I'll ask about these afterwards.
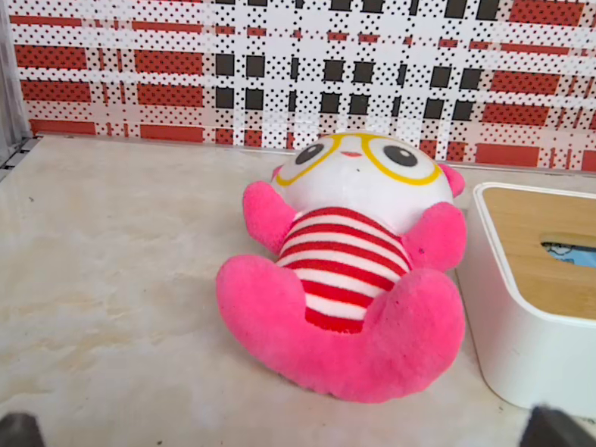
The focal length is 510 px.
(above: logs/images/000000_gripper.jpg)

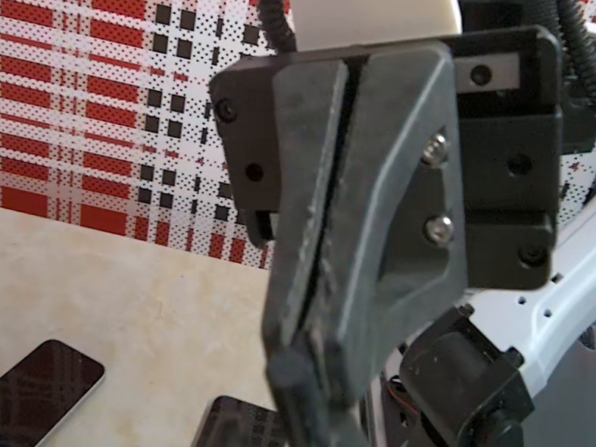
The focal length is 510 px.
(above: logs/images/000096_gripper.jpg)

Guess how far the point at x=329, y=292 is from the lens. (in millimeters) ~90 millimeters.
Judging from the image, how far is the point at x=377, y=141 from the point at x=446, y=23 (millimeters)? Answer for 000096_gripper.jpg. ~49 millimeters.
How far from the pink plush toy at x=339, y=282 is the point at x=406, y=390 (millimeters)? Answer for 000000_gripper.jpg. ~58 millimeters.
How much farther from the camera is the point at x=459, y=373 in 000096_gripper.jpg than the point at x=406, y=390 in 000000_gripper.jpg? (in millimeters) 128 millimeters.
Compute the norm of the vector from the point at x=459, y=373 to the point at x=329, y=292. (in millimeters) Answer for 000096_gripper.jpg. ~332 millimeters.
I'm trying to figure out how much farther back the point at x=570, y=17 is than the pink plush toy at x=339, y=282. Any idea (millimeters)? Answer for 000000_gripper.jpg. ~222 millimeters.
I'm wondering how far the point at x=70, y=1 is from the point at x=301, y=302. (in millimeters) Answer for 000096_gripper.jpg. ~634 millimeters.
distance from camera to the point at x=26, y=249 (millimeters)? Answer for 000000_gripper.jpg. ~363 millimeters.
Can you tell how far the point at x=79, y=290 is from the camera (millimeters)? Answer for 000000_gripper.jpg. ~336 millimeters.
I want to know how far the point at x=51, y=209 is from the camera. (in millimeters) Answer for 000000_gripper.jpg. ~404 millimeters.
